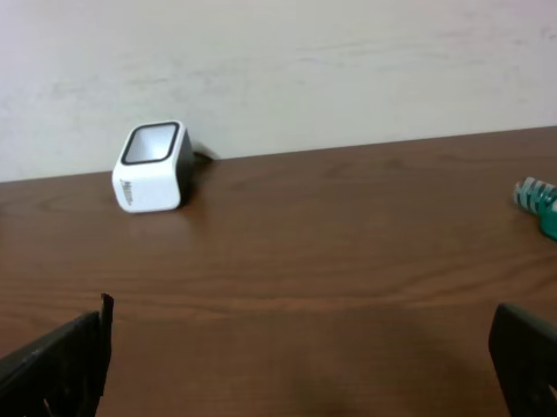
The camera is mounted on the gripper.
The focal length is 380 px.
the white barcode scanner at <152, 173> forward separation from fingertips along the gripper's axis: 14.8in
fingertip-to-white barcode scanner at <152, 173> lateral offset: left by 7.0in
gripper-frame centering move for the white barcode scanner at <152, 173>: left by 7.0in, down by 3.4in
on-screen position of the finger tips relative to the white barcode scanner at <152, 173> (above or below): below
